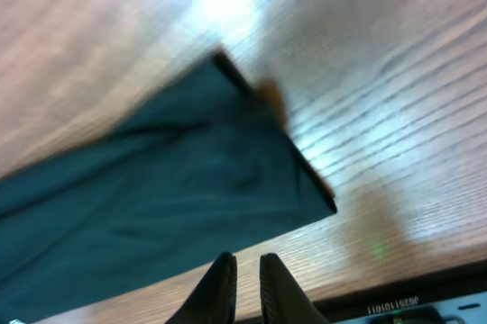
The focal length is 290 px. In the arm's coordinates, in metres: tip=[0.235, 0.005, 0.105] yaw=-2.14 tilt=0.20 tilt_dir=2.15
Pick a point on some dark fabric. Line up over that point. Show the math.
Dark fabric: at (194, 184)
Where the gripper would land: (263, 115)
Error right in the picture ≈ -0.047 m
Error up in the picture ≈ -0.050 m
Picture right, in the arm's axes = (cos(yaw), sin(yaw)) = (cos(-2.14), sin(-2.14)) = (-0.539, -0.842)
Picture up, in the arm's axes = (-sin(yaw), cos(yaw)) = (0.842, -0.539)
Move = error right × picture right + error up × picture up = -0.047 × (-0.539, -0.842) + (-0.050) × (0.842, -0.539) = (-0.017, 0.067) m
Goal = tip + move = (0.235, 0.005) + (-0.017, 0.067) = (0.218, 0.072) m
Distance to move = √((-0.017)² + 0.067²) = 0.069 m
Lined up before the move (within 0.02 m)? 0.069 ≥ 0.02, so no
